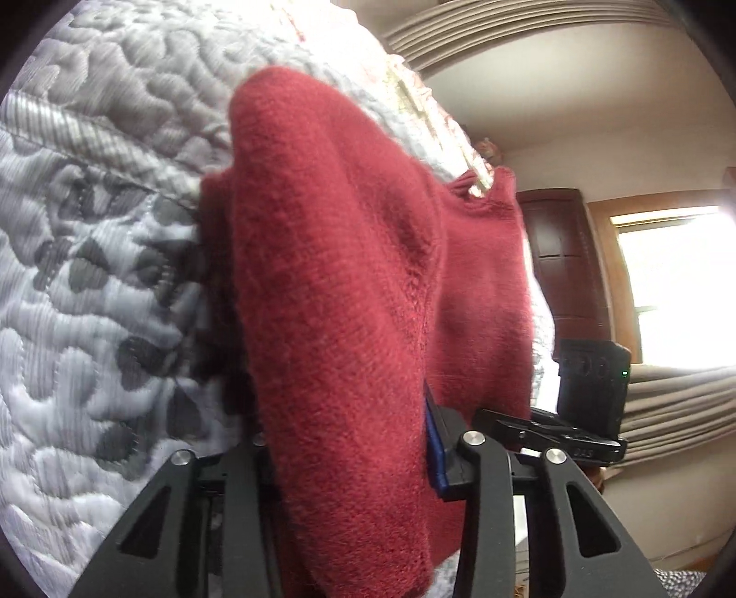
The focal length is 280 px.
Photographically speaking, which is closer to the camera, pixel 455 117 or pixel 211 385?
pixel 211 385

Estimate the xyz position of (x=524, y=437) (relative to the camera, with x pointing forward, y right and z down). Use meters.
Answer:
(0.149, 0.101, 0.080)

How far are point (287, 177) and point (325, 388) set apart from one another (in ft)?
0.167

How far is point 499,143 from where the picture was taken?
156.4cm

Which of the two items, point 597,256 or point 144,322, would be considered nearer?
point 144,322

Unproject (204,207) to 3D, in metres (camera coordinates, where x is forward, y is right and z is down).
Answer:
(0.082, -0.057, -0.037)

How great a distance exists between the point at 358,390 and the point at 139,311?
6.9cm

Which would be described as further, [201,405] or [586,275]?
[586,275]

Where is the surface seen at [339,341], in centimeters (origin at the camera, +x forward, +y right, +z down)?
(6.5, -0.7, 0.6)

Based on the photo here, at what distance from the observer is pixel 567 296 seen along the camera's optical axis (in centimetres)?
120.8

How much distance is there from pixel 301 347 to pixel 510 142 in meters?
2.165

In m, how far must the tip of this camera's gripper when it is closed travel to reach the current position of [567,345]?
0.173

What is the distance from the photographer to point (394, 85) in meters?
0.672

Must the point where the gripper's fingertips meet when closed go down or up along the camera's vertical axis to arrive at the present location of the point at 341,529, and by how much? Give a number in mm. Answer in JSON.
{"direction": "down", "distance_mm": 22}

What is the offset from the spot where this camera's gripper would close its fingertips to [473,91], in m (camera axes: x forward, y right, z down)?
(1.038, 0.609, -1.311)

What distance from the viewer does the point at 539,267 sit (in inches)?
51.45

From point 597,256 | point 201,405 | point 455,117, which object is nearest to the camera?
point 201,405

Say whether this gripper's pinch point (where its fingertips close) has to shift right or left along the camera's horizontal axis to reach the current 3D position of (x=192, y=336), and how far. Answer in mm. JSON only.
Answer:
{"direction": "left", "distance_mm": 58}

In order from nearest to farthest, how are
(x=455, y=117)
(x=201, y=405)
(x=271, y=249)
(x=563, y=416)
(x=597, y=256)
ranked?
(x=271, y=249)
(x=201, y=405)
(x=563, y=416)
(x=597, y=256)
(x=455, y=117)

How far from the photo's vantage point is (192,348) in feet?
0.265

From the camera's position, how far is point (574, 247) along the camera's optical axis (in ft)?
4.008

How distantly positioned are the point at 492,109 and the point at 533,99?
292 mm

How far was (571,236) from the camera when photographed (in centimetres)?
124.1

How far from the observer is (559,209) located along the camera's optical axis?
1.294 meters

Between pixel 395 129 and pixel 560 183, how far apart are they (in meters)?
1.867

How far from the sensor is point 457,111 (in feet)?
4.377

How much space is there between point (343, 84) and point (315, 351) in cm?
16.4
